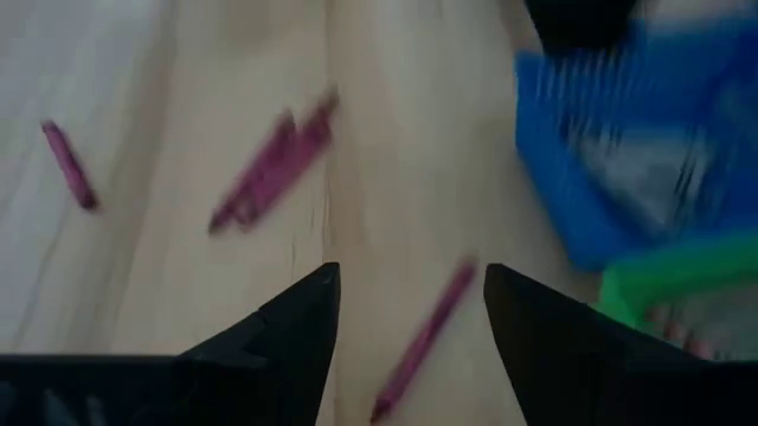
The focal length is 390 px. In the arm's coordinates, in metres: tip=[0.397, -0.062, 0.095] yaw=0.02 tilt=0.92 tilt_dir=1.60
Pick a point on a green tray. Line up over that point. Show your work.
Green tray: pixel (656, 277)
Spot straight below the gripper: (408, 356)
Error right in the picture ≈ 0.093 m
Error up in the picture ≈ 0.014 m
Picture right, in the arm's axes = (cos(yaw), sin(yaw)) = (cos(0.02), sin(0.02)) = (1.000, 0.020)
Picture up, in the arm's axes = (-sin(yaw), cos(yaw)) = (-0.020, 1.000)
Move = error right × picture right + error up × picture up = 0.093 × (1.000, 0.020) + 0.014 × (-0.020, 1.000) = (0.093, 0.016) m
Goal = tip + move = (0.397, -0.062) + (0.093, 0.016) = (0.490, -0.046) m
Length of the move = √(0.093² + 0.016²) = 0.094 m
Lined up to begin with (within 0.02 m)? 0.094 ≥ 0.02, so no
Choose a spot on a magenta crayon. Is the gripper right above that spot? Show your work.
Magenta crayon: pixel (391, 395)
Spot straight below the gripper: (408, 356)
Error right in the picture ≈ -0.008 m
Error up in the picture ≈ -0.017 m
Picture right, in the arm's axes = (cos(yaw), sin(yaw)) = (cos(0.02), sin(0.02)) = (1.000, 0.020)
Picture up, in the arm's axes = (-sin(yaw), cos(yaw)) = (-0.020, 1.000)
Move = error right × picture right + error up × picture up = -0.008 × (1.000, 0.020) + (-0.017) × (-0.020, 1.000) = (-0.008, -0.017) m
Goal = tip + move = (0.397, -0.062) + (-0.008, -0.017) = (0.389, -0.079) m
Length of the move = √((-0.008)² + (-0.017)²) = 0.019 m
Lined up (within 0.02 m)? 0.019 < 0.02, so yes
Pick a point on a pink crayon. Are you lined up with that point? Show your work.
Pink crayon: pixel (64, 154)
Spot straight below the gripper: (408, 356)
Error right in the picture ≈ -0.218 m
Error up in the picture ≈ 0.124 m
Picture right, in the arm's axes = (cos(yaw), sin(yaw)) = (cos(0.02), sin(0.02)) = (1.000, 0.020)
Picture up, in the arm's axes = (-sin(yaw), cos(yaw)) = (-0.020, 1.000)
Move = error right × picture right + error up × picture up = -0.218 × (1.000, 0.020) + 0.124 × (-0.020, 1.000) = (-0.220, 0.120) m
Goal = tip + move = (0.397, -0.062) + (-0.220, 0.120) = (0.177, 0.058) m
Length of the move = √((-0.220)² + 0.120²) = 0.251 m
Lined up (within 0.02 m)? 0.251 ≥ 0.02, so no
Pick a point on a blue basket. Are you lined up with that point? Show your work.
Blue basket: pixel (648, 84)
Spot straight below the gripper: (408, 356)
Error right in the picture ≈ 0.146 m
Error up in the picture ≈ 0.141 m
Picture right, in the arm's axes = (cos(yaw), sin(yaw)) = (cos(0.02), sin(0.02)) = (1.000, 0.020)
Picture up, in the arm's axes = (-sin(yaw), cos(yaw)) = (-0.020, 1.000)
Move = error right × picture right + error up × picture up = 0.146 × (1.000, 0.020) + 0.141 × (-0.020, 1.000) = (0.143, 0.144) m
Goal = tip + move = (0.397, -0.062) + (0.143, 0.144) = (0.540, 0.082) m
Length of the move = √(0.143² + 0.144²) = 0.203 m
Lined up (within 0.02 m)? 0.203 ≥ 0.02, so no
